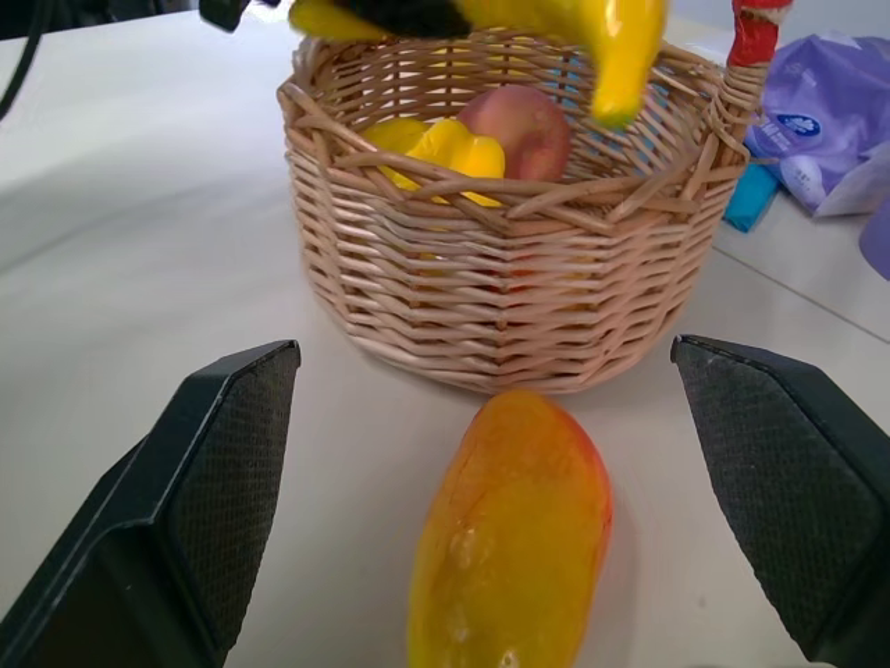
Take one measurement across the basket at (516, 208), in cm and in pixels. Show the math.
True size ≈ 16.3 cm
Endpoints: (300, 228), (733, 189)
Apparent size = √((733 - 300)² + (228 - 189)²) = 435 px
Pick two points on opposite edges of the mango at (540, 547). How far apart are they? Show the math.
True size ≈ 4.9 cm
Endpoints: (427, 518), (601, 563)
Apparent size = √((601 - 427)² + (563 - 518)²) = 180 px
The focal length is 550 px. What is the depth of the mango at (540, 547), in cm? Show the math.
Depth = focal length × true size / apparent size = 550 × 4.9 / 180 = 15.0 cm
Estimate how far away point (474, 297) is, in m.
0.182
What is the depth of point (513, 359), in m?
0.202
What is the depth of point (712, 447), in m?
0.089
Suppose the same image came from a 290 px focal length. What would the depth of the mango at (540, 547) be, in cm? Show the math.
Depth = focal length × true size / apparent size = 290 × 4.9 / 180 = 7.9 cm
